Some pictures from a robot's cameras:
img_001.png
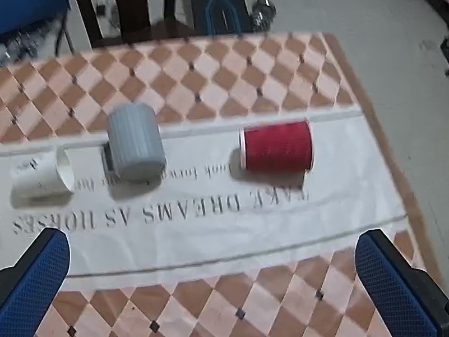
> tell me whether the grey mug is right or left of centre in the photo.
left
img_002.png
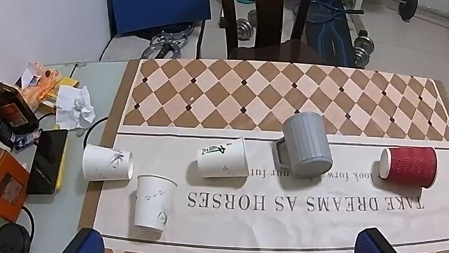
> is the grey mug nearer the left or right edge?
right
